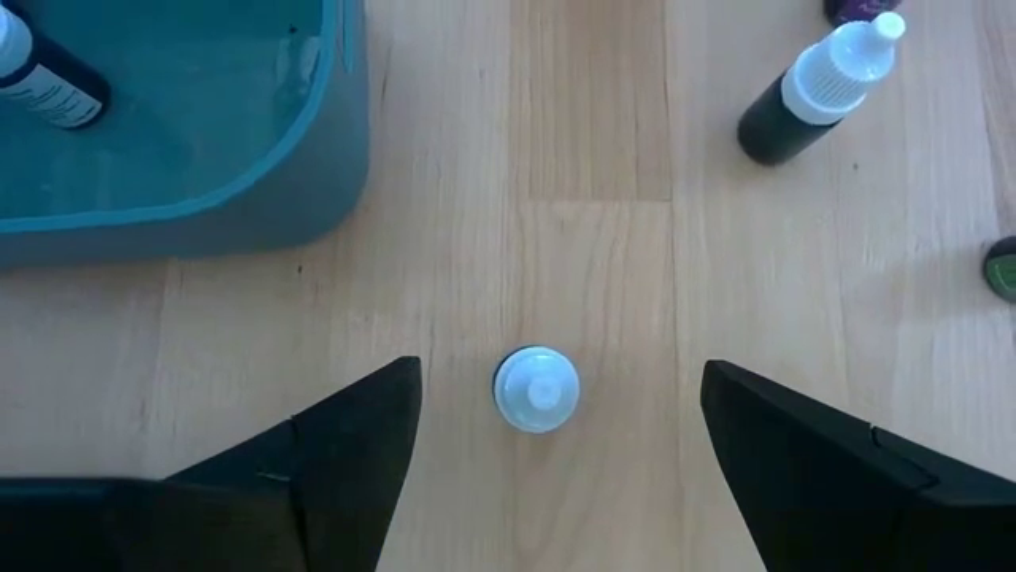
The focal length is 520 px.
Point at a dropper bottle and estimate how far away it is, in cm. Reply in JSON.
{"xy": [813, 96], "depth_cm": 11.7}
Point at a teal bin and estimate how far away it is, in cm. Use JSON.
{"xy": [216, 167], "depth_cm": 14.3}
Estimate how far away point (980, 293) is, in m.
0.143
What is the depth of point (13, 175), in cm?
14.1
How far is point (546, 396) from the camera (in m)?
0.096
